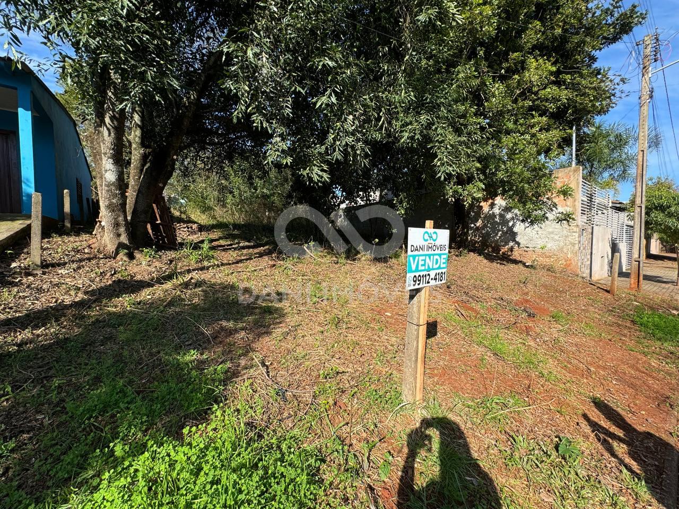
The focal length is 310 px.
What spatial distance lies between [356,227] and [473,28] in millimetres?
6599

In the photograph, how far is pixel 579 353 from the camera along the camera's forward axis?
172 inches

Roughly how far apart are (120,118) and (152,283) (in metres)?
2.68

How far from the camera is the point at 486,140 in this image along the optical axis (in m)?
7.17

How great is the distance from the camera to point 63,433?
2154 mm

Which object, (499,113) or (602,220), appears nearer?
(499,113)

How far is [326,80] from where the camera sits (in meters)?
5.00

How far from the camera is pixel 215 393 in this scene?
2.61 metres

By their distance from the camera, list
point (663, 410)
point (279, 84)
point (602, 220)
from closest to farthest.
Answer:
point (663, 410)
point (279, 84)
point (602, 220)

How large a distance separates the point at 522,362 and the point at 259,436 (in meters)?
3.24

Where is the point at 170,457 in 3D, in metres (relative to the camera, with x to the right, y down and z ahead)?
(-1.06, 1.28, 1.96)

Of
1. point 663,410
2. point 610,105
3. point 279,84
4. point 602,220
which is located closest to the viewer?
point 663,410

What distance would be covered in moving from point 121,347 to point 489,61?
10375mm

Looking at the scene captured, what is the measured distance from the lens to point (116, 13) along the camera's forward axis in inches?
143

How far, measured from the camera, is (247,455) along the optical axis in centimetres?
206

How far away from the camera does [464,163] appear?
586cm

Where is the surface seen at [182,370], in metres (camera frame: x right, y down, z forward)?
(-1.45, 1.07, 2.87)

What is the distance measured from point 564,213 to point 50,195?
12.8 metres

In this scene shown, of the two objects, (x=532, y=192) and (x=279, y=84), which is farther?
(x=532, y=192)

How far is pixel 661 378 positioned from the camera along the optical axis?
4.05m

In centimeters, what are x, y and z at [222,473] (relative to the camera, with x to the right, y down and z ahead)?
(-70, 131, 186)

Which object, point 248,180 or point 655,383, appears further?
point 248,180

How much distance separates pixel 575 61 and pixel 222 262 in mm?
10892
